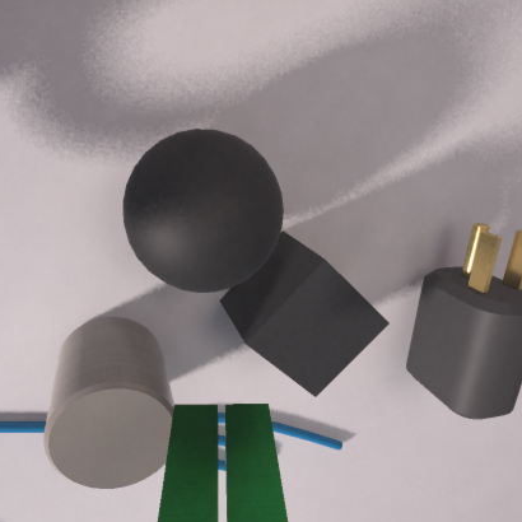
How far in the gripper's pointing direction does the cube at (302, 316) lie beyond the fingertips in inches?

Approximately 1.1in.

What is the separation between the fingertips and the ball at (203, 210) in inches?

Approximately 1.8in.

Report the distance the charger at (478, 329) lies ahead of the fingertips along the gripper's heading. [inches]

Approximately 1.5in.

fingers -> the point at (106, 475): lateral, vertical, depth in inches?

Left by 1.2in, down by 0.9in, forward by 0.2in.

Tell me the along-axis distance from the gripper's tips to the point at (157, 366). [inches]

Approximately 1.0in.

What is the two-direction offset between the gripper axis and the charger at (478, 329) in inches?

Right by 3.0in, up by 0.1in.

